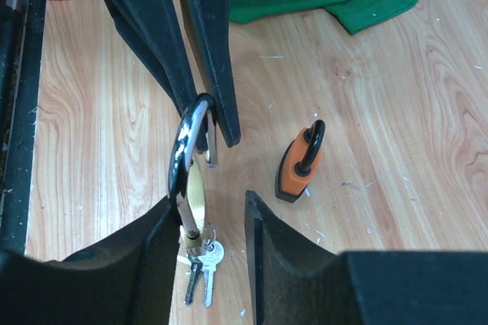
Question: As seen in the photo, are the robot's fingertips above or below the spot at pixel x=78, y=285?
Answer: Above

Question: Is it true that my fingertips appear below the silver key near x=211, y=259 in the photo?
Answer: No

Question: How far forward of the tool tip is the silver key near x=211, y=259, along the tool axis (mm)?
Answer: 7 millimeters

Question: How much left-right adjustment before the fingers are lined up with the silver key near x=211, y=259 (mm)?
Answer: Left 5 millimeters

